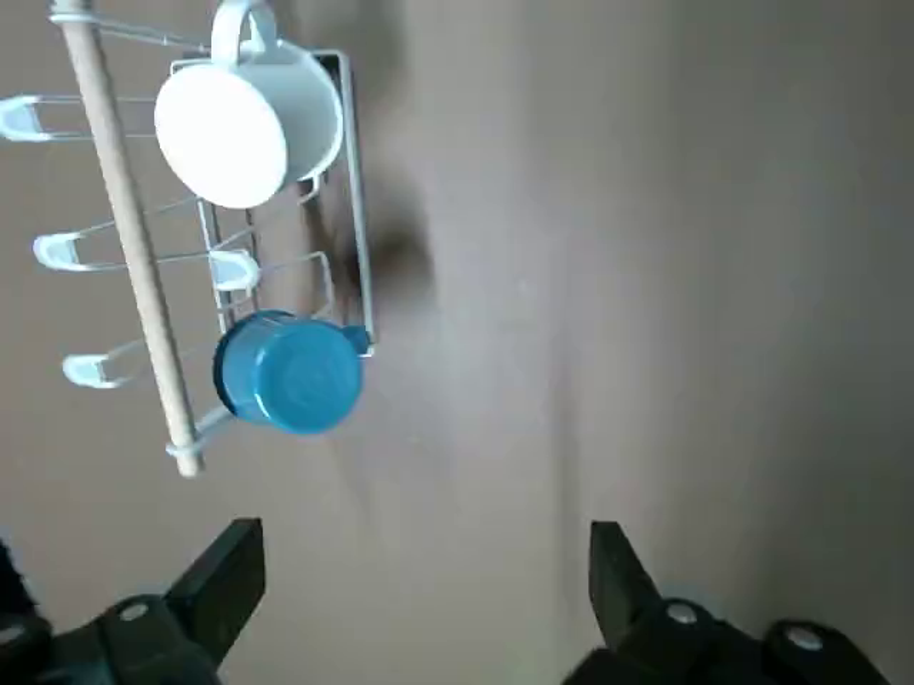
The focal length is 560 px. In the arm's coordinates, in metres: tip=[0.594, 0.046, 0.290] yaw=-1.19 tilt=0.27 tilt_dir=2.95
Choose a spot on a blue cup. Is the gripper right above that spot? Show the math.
Blue cup: at (289, 374)
Going straight down, the gripper lands at: (511, 285)
Offset right in the image: about -0.106 m
Offset up in the image: about -0.014 m
Image right, in the arm's axes = (cos(yaw), sin(yaw)) = (cos(-1.19), sin(-1.19)) = (0.372, -0.928)
Image up, in the arm's axes = (-sin(yaw), cos(yaw)) = (0.928, 0.372)
Move = offset right * image right + offset up * image up = -0.106 * (0.372, -0.928) + (-0.014) * (0.928, 0.372) = (-0.052, 0.093) m
Goal = tip + move = (0.594, 0.046) + (-0.052, 0.093) = (0.542, 0.139) m
Distance to move = sqrt((-0.052)^2 + 0.093^2) = 0.107 m
Lined up (within 0.02 m)? 0.107 >= 0.02, so no
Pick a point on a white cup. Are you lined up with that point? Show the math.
White cup: at (246, 120)
Going straight down, the gripper lands at: (511, 285)
Offset right in the image: about -0.111 m
Offset up in the image: about 0.113 m
Image right, in the arm's axes = (cos(yaw), sin(yaw)) = (cos(-1.19), sin(-1.19)) = (0.372, -0.928)
Image up, in the arm's axes = (-sin(yaw), cos(yaw)) = (0.928, 0.372)
Move = offset right * image right + offset up * image up = -0.111 * (0.372, -0.928) + 0.113 * (0.928, 0.372) = (0.064, 0.145) m
Goal = tip + move = (0.594, 0.046) + (0.064, 0.145) = (0.658, 0.191) m
Distance to move = sqrt(0.064^2 + 0.145^2) = 0.158 m
Lined up (within 0.02 m)? 0.158 >= 0.02, so no
